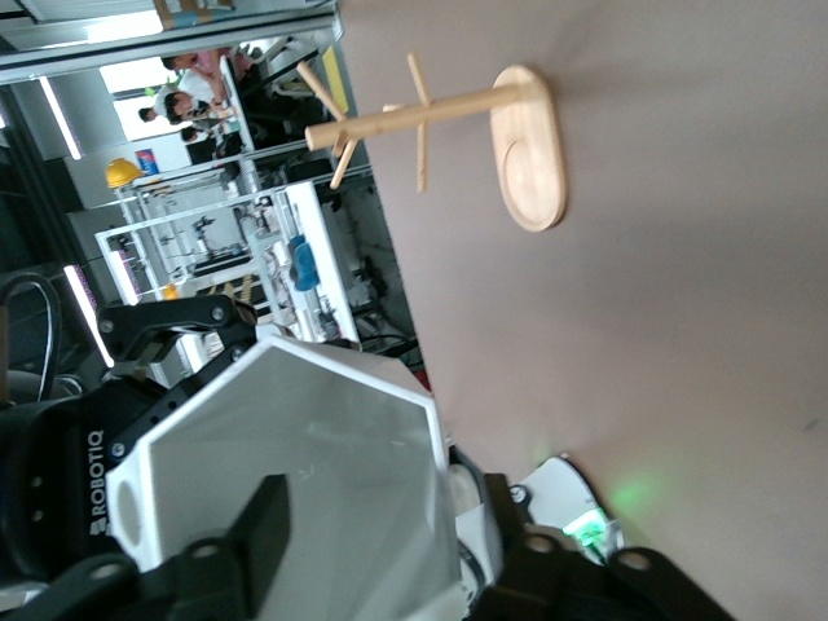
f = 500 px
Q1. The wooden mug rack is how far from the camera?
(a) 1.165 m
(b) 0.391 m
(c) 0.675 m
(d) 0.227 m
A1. (c)

